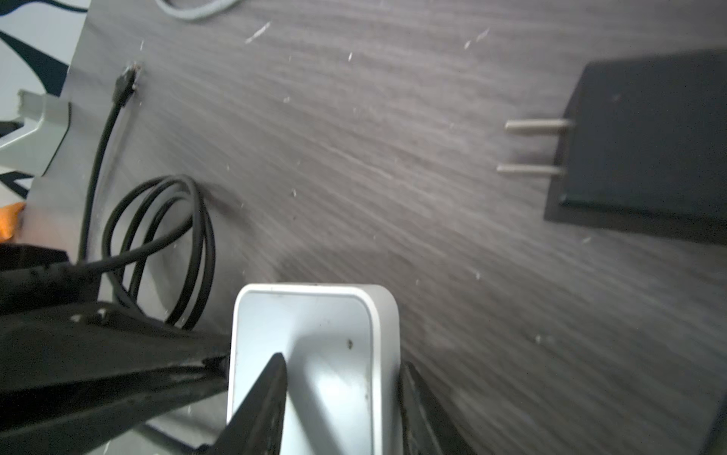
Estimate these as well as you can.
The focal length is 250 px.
Query: Which way would a fan aimed from the black power adapter near (648, 137) at the switch near (314, 315) push the air, left or right as seen by the camera?
Result: Left
Query: Does nudging the black power adapter near (648, 137) toward the left edge of the picture mean closing in on the switch near (314, 315) sideways?
Result: Yes
Query: If the lens is focused on the switch near (314, 315), should I tell the photographer to turn the focus nearer or farther to sharpen the black power adapter near (648, 137)?
Result: Nearer
Query: Assuming the black power adapter near (648, 137) and the switch near (314, 315) were identical in real size, which would cover more pixels, the switch near (314, 315) or the black power adapter near (648, 137)?
Result: The black power adapter
